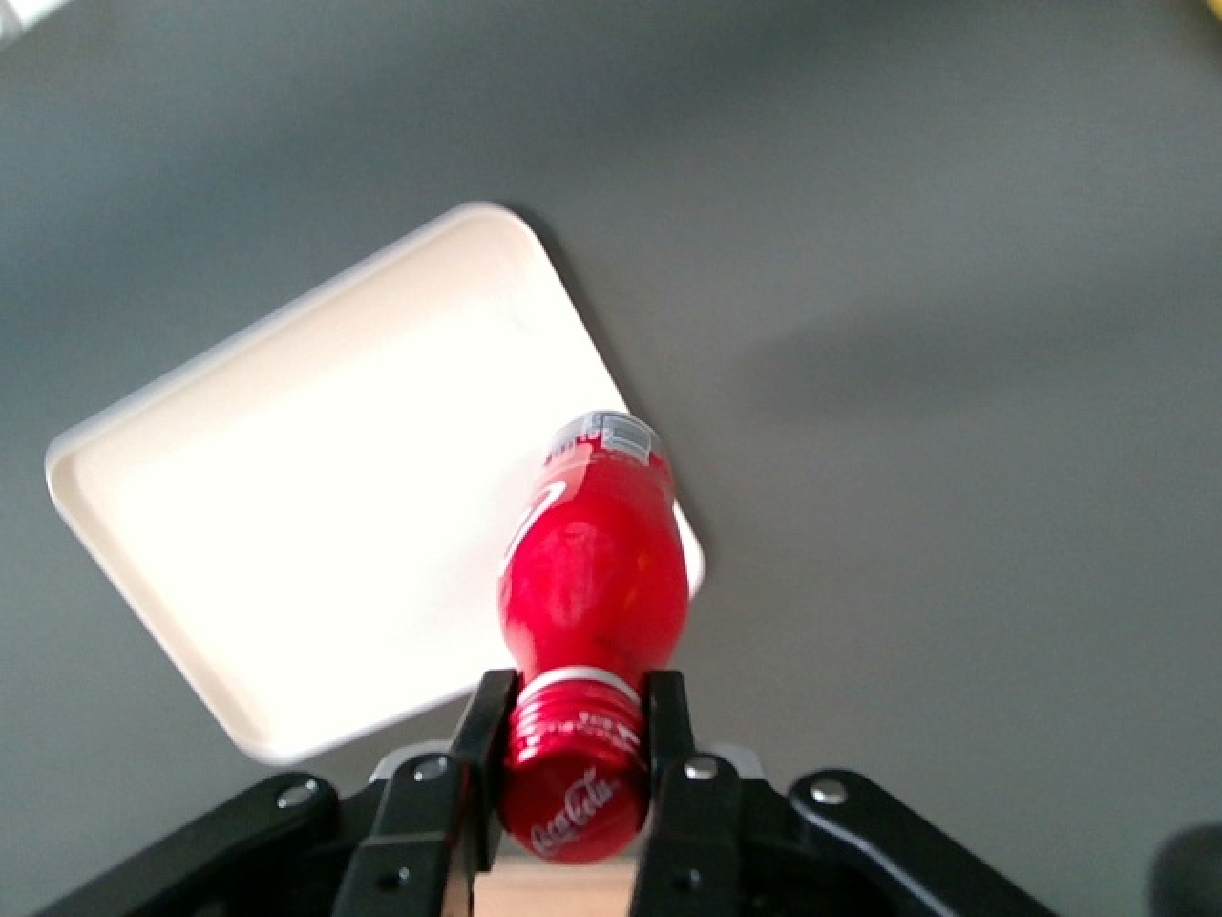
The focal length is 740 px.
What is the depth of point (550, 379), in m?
0.421
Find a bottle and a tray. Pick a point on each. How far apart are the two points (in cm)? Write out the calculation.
Bottle: at (592, 574), depth ≈ 16.0 cm
Tray: at (304, 518), depth ≈ 45.9 cm
Gap in the image plane ≈ 19.2 cm
Depth gap = 45.9 - 16.0 = 29.9 cm
Straight-line distance = √(gap in the image plane² + depth gap²) = √(19.2² + 29.9²) = 35.5 cm
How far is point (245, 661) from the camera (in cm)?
49.5
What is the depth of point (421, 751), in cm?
11.6
